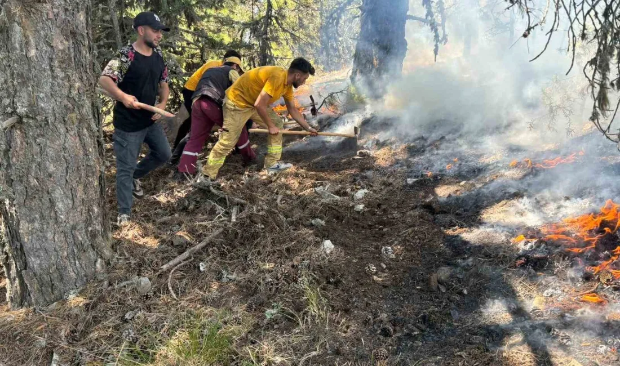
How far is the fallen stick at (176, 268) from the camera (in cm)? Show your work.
Opposite edges: (192, 257), (176, 300)
Actual size ≈ 35.0 cm
Size in the image = sqrt((192 - 176)^2 + (300 - 257)^2) = 46 px
Focal length ≈ 390 px
Depth = focal length * actual size / size in the image = 390 * 35.0 / 46 = 296.7 cm
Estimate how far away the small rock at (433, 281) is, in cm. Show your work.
Opposite edges: (433, 273), (433, 291)
Actual size ≈ 14.4 cm
Size in the image = 291 - 273 = 18 px
Depth = focal length * actual size / size in the image = 390 * 14.4 / 18 = 312.0 cm
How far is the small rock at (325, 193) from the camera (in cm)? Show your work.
Opposite edges: (314, 187), (336, 199)
Actual size ≈ 29.8 cm
Size in the image = sqrt((336 - 314)^2 + (199 - 187)^2) = 25 px
Depth = focal length * actual size / size in the image = 390 * 29.8 / 25 = 464.9 cm
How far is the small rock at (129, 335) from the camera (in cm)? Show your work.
Opposite edges: (121, 336), (138, 336)
Actual size ≈ 11.1 cm
Size in the image = 138 - 121 = 17 px
Depth = focal length * actual size / size in the image = 390 * 11.1 / 17 = 254.6 cm
